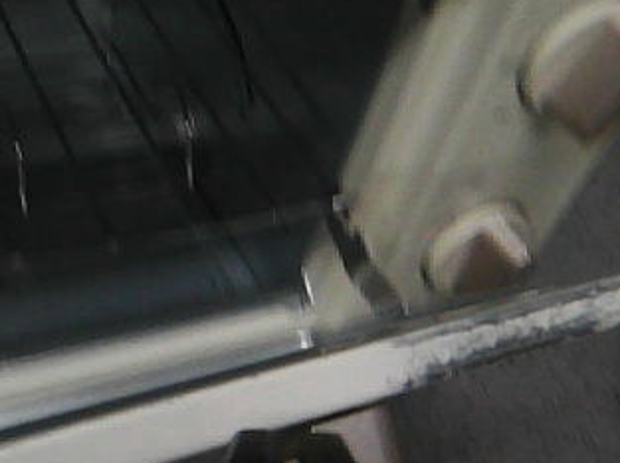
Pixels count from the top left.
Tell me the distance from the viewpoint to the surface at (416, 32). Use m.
0.26 m
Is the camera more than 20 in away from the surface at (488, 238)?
no
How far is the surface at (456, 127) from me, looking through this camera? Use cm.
26 cm
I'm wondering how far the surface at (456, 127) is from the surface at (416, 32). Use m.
0.03 m
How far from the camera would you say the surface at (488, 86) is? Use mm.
250 mm
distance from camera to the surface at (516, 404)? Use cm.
33 cm
